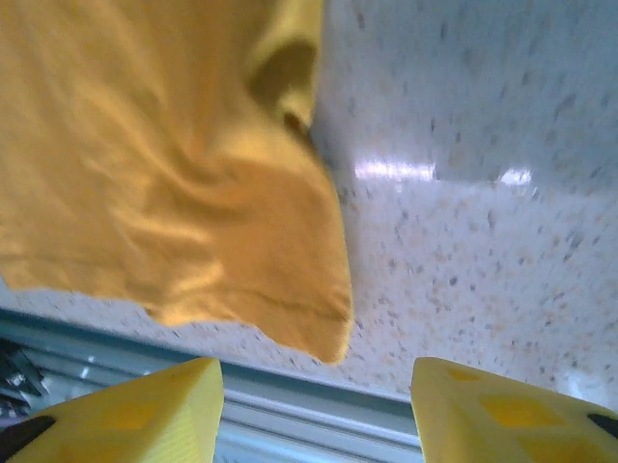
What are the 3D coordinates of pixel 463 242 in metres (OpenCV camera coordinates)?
(0.053, 0.003, 0.131)

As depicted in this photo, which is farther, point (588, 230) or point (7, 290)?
point (7, 290)

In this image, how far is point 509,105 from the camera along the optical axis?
10.2 cm

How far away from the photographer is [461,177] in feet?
0.388

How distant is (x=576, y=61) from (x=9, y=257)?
270mm

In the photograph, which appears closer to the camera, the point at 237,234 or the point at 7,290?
the point at 237,234

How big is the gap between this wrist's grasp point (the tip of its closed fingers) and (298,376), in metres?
0.133

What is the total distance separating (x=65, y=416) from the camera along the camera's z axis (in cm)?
6.4

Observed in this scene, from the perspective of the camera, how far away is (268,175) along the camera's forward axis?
0.130 metres

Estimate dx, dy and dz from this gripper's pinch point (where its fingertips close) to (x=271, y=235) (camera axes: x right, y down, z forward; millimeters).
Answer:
(-16, -34, 55)

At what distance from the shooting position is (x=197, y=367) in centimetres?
8.2

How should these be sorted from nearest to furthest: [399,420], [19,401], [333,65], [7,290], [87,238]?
[333,65] → [87,238] → [399,420] → [7,290] → [19,401]

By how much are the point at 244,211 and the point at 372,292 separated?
0.203 feet

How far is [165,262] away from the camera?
6.70 inches

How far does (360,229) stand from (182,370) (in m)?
0.082

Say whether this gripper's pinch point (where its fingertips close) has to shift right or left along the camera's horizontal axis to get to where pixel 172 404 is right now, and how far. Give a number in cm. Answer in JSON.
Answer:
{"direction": "left", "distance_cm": 2.6}

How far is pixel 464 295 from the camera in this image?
0.144m

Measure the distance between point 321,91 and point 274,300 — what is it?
89 millimetres

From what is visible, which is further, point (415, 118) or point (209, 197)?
point (209, 197)

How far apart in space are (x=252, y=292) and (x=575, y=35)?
0.460 ft

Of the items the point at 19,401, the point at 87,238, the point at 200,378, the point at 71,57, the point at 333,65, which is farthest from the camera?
the point at 19,401

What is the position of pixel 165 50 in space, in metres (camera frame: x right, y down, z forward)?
(-0.046, -0.059, 0.120)

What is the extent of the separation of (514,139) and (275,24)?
7.5 centimetres

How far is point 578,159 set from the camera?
0.343 ft

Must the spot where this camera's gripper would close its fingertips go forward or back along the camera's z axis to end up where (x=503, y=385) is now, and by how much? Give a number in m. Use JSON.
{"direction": "back", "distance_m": 0.020}

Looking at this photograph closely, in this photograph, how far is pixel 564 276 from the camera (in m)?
0.127

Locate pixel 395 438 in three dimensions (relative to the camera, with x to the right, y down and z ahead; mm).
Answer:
(50, 119, 219)
